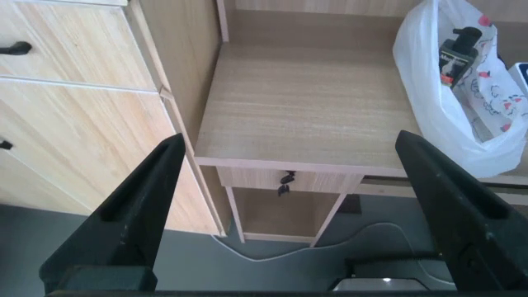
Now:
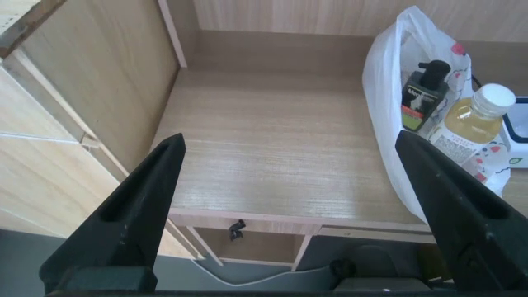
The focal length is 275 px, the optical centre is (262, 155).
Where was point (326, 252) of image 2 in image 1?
[343, 230]
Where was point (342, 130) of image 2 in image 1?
[377, 96]
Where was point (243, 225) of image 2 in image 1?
[292, 178]
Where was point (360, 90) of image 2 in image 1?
[391, 61]
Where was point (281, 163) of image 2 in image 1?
[326, 122]
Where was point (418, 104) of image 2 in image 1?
[449, 69]
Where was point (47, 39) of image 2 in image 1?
out of view
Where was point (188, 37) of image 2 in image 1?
[230, 14]
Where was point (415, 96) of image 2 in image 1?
[447, 61]
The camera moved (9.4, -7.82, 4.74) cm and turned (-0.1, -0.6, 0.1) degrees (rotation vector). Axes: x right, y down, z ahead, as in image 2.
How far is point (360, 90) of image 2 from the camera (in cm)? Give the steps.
In image 1: (391, 61)
Lens distortion: small
With the camera's turn undone = (391, 61) rotated by (0.1, 0.6, -0.1) degrees = (394, 60)
Disparity in x = 394 - 360 = 34 px
Pixels from centre = 394 - 262 = 132 px
Depth = (focal length * move right - pixels from centre * move ahead) / disparity = (275 * 9.4 - 132 * 4.74) / 34 = (2585 - 625.68) / 34 = 1959.32 / 34 = 57.6 cm
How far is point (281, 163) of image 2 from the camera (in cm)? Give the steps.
In image 1: (326, 122)
Lens distortion: small
With the camera's turn undone = (326, 122) rotated by (0.1, 0.6, -0.1) degrees = (329, 121)
Disparity in x = 329 - 281 = 48 px
Pixels from centre = 329 - 262 = 67 px
Depth = (focal length * move right - pixels from centre * move ahead) / disparity = (275 * 9.4 - 67 * 4.74) / 48 = (2585 - 317.58) / 48 = 2267.42 / 48 = 47.2 cm
